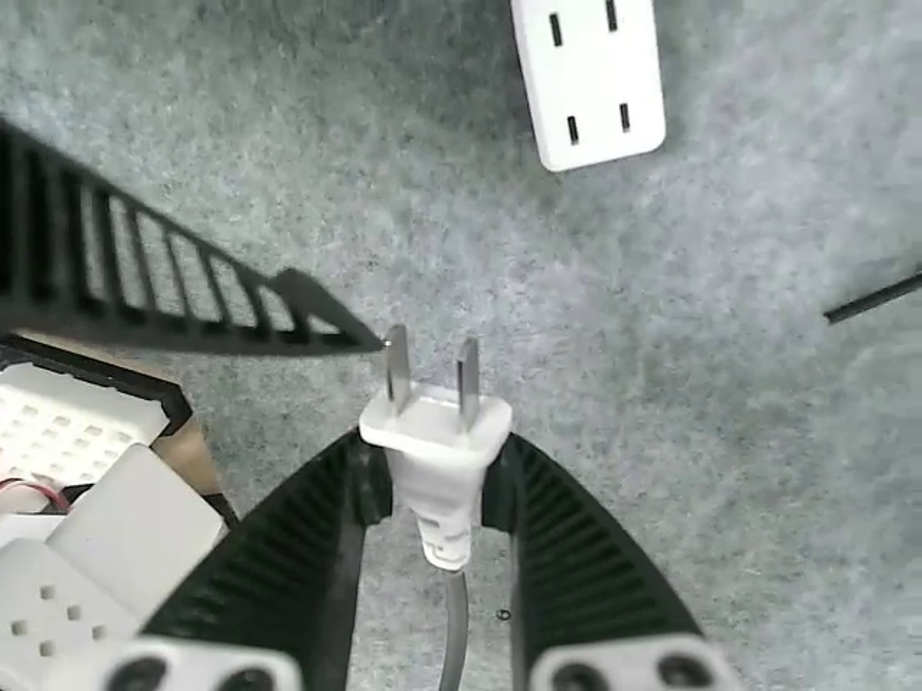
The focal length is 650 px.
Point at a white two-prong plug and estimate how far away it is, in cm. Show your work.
Position in the image: (434, 434)
Opposite edges: (359, 421), (491, 463)
Span in the image = √((491 - 359)² + (463 - 421)²) = 139 px
True span ≈ 2.3 cm
Distance = focal length × true span / span in the image = 650 × 2.3 / 139 = 10.8 cm
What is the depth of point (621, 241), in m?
0.182
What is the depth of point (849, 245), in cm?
17.6
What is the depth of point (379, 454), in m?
0.110
